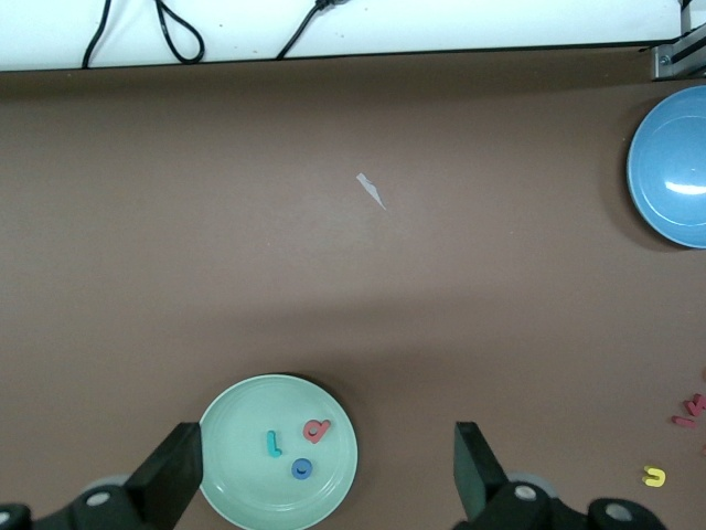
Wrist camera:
### Relative to the hand, does the green plate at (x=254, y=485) fall on the left or right?
left

### Relative to the hand, does the white scrap fall on the left or right?
right

### In gripper-forward terms, how far away is the white scrap from the tips?
382 mm

### Moving forward 770 mm along where it's aimed, does the hand stay short of the green plate? True or false?
false

